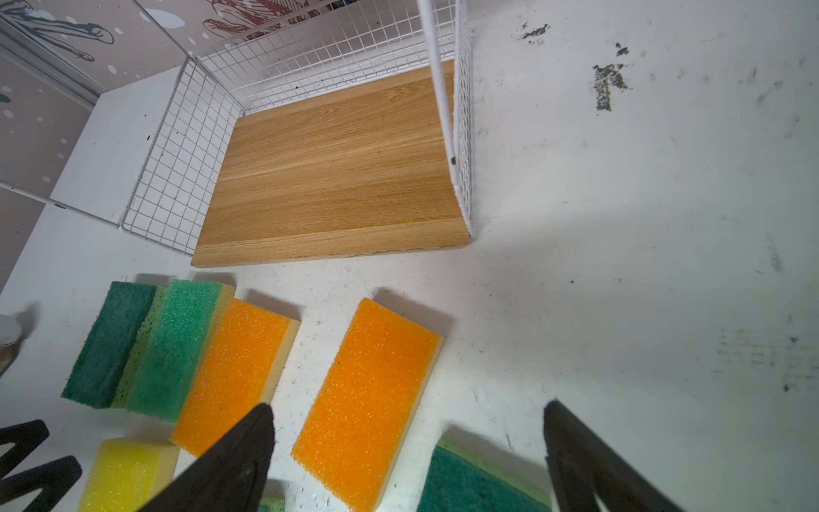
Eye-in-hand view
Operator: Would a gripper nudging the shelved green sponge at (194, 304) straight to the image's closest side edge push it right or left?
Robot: left
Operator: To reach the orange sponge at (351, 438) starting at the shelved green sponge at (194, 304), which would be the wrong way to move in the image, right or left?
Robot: left
